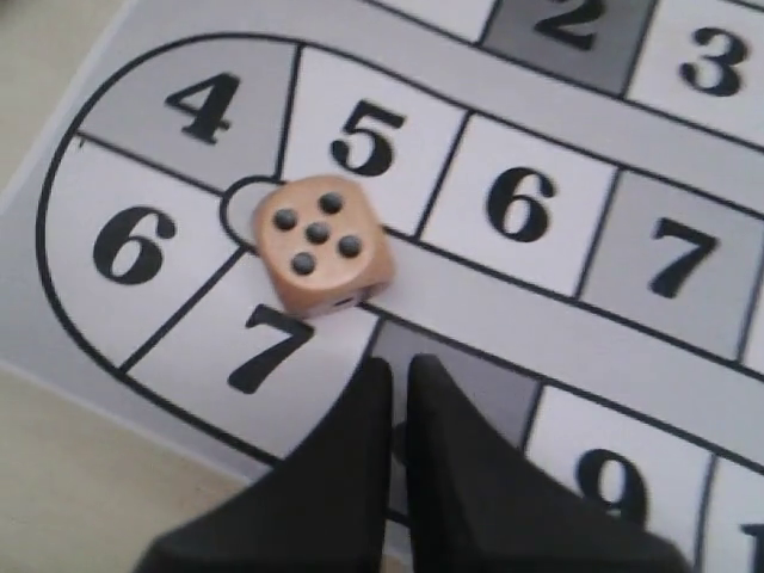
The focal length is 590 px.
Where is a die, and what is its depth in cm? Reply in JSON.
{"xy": [319, 233], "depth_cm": 13.7}
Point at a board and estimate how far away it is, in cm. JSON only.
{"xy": [555, 158], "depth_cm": 17.4}
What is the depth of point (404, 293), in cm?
16.2
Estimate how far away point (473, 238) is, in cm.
16.7
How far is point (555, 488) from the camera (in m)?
0.07
